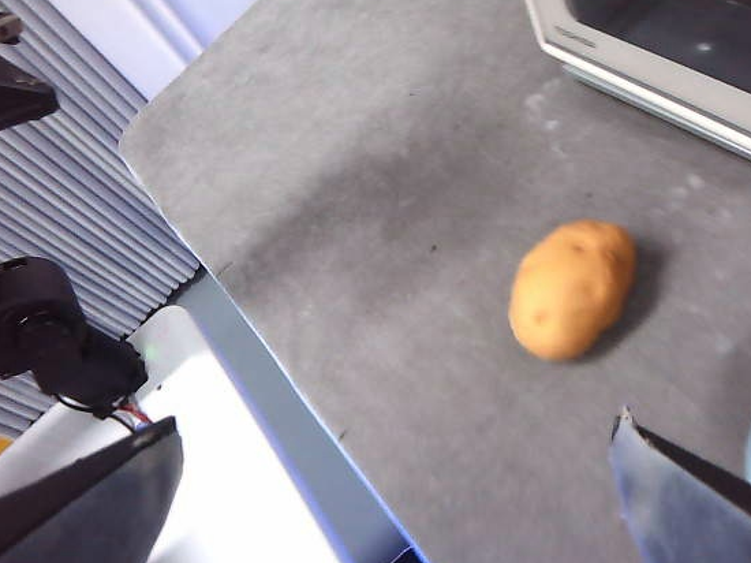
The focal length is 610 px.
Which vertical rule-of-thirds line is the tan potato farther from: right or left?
left
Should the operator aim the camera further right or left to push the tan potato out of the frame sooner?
left
